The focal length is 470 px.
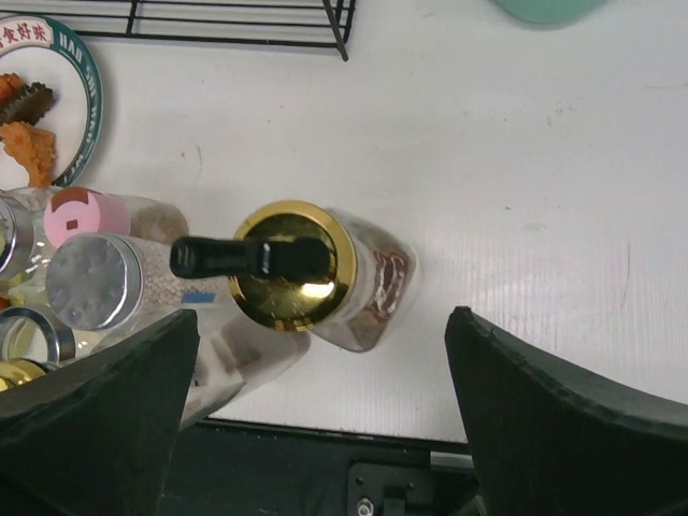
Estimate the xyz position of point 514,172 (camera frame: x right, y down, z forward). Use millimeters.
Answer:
(133, -67, 370)

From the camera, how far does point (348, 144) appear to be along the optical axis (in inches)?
15.53

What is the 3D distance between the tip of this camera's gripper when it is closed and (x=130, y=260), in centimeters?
15.9

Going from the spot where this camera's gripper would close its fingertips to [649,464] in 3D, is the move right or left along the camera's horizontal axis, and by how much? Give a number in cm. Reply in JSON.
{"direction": "right", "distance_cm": 4.5}

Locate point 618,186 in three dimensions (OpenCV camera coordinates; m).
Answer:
(0.206, -0.054, 0.356)

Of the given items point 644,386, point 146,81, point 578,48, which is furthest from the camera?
point 146,81

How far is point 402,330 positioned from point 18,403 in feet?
1.050

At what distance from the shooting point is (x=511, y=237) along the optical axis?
1.201 ft

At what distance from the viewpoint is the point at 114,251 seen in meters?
0.257

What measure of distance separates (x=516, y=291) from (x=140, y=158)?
1.155 ft

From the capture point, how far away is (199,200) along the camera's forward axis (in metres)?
0.414

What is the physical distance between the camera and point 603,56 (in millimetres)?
364

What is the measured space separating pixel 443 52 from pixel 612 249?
0.672 ft

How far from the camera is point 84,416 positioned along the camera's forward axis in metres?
0.078

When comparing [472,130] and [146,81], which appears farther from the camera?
[146,81]

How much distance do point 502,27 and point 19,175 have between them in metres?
0.464

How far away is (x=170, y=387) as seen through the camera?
120 mm

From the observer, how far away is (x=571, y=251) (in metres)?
0.358

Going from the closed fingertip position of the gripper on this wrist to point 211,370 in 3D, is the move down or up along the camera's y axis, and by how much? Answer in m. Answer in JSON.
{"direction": "down", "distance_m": 0.039}

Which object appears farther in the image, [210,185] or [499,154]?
[210,185]

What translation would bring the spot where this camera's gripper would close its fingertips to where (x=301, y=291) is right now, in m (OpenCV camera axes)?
(-0.003, -0.010, -0.031)

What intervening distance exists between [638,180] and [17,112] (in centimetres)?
53.9

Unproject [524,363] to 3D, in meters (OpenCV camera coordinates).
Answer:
(0.037, 0.022, 0.097)

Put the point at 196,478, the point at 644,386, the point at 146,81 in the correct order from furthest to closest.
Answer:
the point at 146,81 > the point at 196,478 > the point at 644,386

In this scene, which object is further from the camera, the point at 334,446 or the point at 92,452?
the point at 334,446

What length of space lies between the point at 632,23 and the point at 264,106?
0.299 meters

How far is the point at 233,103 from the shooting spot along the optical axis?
41.5 centimetres
